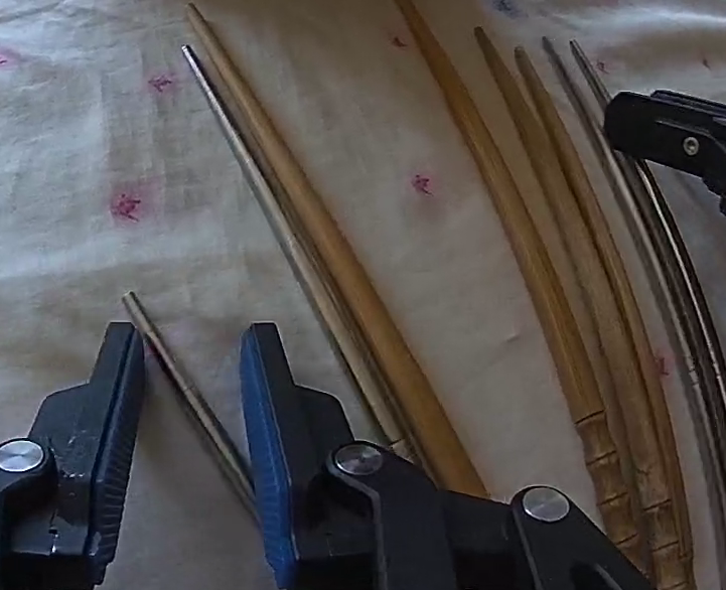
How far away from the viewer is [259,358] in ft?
0.35

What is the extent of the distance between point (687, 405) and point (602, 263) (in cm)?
4.7

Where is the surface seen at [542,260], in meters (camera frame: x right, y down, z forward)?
(0.047, -0.007, 0.159)

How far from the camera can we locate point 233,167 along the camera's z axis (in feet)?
0.49

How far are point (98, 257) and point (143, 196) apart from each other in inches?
0.76

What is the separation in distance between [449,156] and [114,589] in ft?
0.44

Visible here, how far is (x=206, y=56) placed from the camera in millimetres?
164

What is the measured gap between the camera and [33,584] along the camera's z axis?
0.07 m

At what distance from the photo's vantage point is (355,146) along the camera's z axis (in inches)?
6.37

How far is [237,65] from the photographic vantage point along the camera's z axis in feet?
0.54

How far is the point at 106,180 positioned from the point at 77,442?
0.260 ft

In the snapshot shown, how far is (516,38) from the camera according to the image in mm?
204

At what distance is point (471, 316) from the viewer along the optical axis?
5.78 inches

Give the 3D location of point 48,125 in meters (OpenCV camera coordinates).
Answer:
(-0.080, -0.043, 0.141)

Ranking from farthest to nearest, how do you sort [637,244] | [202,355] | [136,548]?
1. [637,244]
2. [202,355]
3. [136,548]

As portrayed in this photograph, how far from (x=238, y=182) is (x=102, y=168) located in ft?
0.11

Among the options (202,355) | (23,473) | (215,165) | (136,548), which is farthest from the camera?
(215,165)

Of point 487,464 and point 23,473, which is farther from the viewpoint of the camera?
point 487,464

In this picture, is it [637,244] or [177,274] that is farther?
[637,244]

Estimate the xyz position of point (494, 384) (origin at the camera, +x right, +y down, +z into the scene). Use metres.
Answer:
(0.031, 0.021, 0.141)

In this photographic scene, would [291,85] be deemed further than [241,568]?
Yes

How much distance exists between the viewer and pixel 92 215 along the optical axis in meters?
0.13

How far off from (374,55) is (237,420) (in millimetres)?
117
